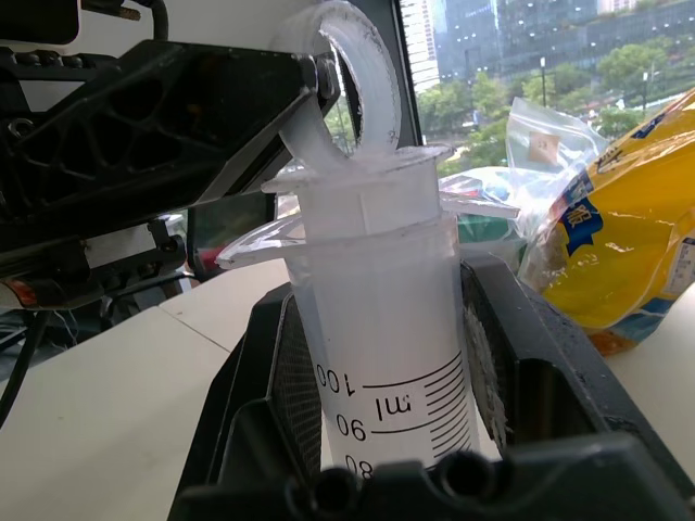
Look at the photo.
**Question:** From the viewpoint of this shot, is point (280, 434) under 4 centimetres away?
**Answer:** No

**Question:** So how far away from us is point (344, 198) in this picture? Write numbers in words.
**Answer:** Seven centimetres

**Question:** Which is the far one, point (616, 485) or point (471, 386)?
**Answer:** Point (471, 386)

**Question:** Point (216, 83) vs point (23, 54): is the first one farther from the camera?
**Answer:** No

